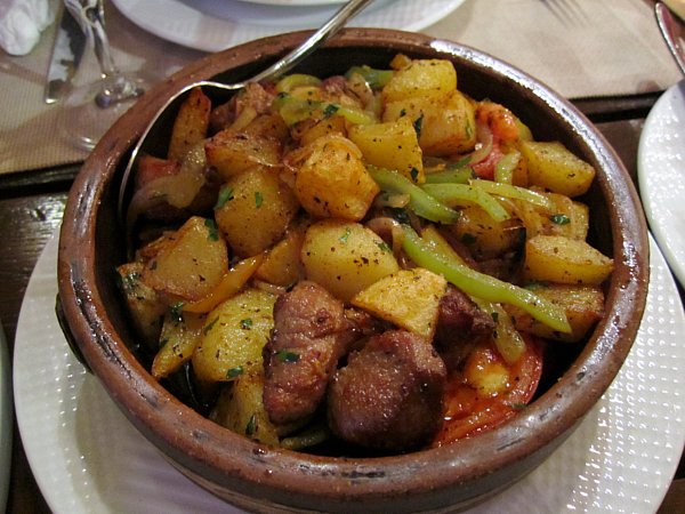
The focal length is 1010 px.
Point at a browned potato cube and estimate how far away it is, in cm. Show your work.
Pixel: (573, 306)
Edge pixels: (514, 321), (603, 303)
Apparent span = √((603 − 514)² + (321 − 303)²) = 91 px
Physical span ≈ 3.1 cm
Distance from the camera = focal length × physical span / apparent span = 1010 × 3.1 / 91 = 34.4 cm
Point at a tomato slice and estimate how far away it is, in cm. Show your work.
Pixel: (486, 406)
Edge pixels: (433, 441), (541, 354)
Apparent span = √((541 − 433)² + (441 − 354)²) = 139 px
Physical span ≈ 4.6 cm
Distance from the camera = focal length × physical span / apparent span = 1010 × 4.6 / 139 = 33.4 cm
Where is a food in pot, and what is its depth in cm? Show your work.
Pixel: (359, 260)
Edge pixels: (119, 267), (609, 257)
Apparent span = √((609 − 119)² + (267 − 257)²) = 490 px
Physical span ≈ 16.9 cm
Distance from the camera = focal length × physical span / apparent span = 1010 × 16.9 / 490 = 34.8 cm
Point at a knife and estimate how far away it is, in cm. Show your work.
Pixel: (64, 57)
Edge pixels: (53, 103), (72, 16)
Apparent span = √((72 − 53)² + (103 − 16)²) = 89 px
Physical span ≈ 4.7 cm
Distance from the camera = focal length × physical span / apparent span = 1010 × 4.7 / 89 = 53.3 cm
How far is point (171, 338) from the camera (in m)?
0.34
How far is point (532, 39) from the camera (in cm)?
54.3
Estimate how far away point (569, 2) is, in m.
0.57
